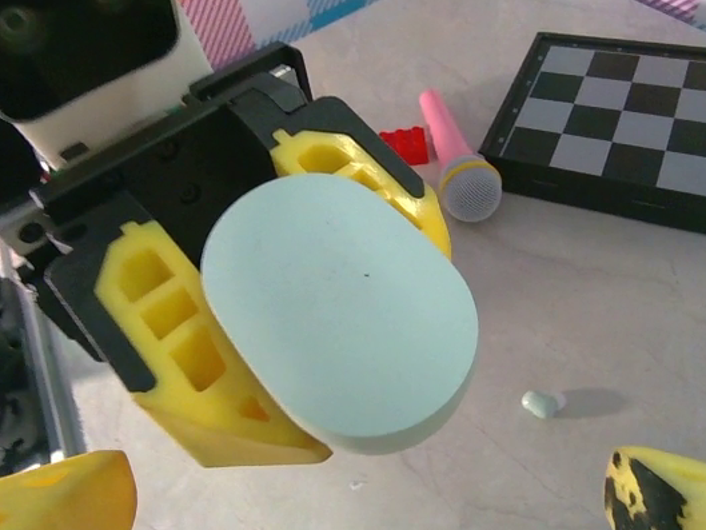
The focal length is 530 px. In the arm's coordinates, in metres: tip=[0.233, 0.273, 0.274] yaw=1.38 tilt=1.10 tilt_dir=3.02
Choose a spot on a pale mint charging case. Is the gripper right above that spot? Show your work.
Pale mint charging case: at (339, 311)
Where the gripper would land: (367, 477)
Gap right in the image ≈ -0.002 m
Gap up in the image ≈ 0.022 m
Image right, in the arm's axes = (cos(yaw), sin(yaw)) = (cos(1.38), sin(1.38)) = (0.190, 0.982)
Image up, in the arm's axes = (-sin(yaw), cos(yaw)) = (-0.982, 0.190)
Move = gap right × image right + gap up × image up = -0.002 × (0.190, 0.982) + 0.022 × (-0.982, 0.190) = (-0.022, 0.002) m
Target = tip + move = (0.233, 0.273) + (-0.022, 0.002) = (0.211, 0.275) m
Distance to move = √((-0.022)² + 0.002²) = 0.022 m
Lined up (within 0.02 m)? 0.022 ≥ 0.02, so no
